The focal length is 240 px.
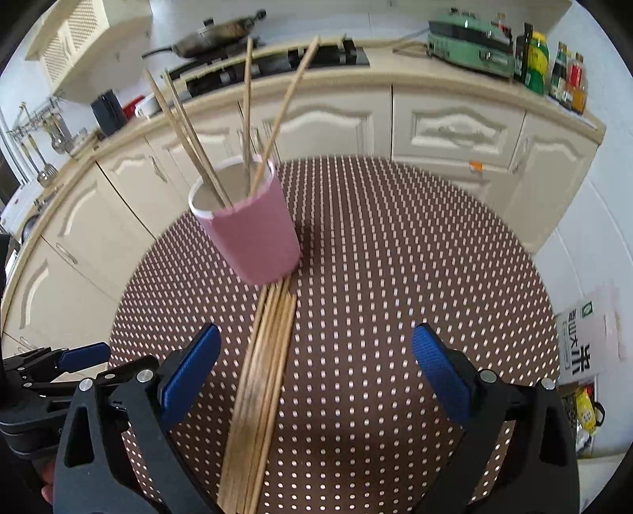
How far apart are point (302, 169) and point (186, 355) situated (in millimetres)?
337

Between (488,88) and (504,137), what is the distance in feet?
0.545

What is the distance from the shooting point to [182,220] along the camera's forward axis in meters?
0.347

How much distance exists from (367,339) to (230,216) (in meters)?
0.154

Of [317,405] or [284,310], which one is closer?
[317,405]

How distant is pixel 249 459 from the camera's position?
5.86 inches

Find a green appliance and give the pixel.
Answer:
(470, 43)

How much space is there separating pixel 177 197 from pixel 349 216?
875mm

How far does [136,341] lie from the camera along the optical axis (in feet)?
0.759

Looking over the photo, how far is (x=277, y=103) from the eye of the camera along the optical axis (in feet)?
1.767

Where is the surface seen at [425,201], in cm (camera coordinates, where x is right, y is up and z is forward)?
(14.3, 7.3, 29.1)

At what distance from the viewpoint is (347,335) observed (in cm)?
21.0

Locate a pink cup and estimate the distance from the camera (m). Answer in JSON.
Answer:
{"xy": [253, 225], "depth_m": 0.187}

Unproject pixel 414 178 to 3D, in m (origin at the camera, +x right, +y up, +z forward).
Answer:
(0.142, 0.115, 0.320)

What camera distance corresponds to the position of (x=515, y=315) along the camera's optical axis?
0.184 metres

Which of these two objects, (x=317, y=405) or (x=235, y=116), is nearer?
(x=317, y=405)

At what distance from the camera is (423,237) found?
259mm

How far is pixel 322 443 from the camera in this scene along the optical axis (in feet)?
0.513

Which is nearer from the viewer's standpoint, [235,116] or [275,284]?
[275,284]

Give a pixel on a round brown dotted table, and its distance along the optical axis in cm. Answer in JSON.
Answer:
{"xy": [395, 276], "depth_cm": 23.6}
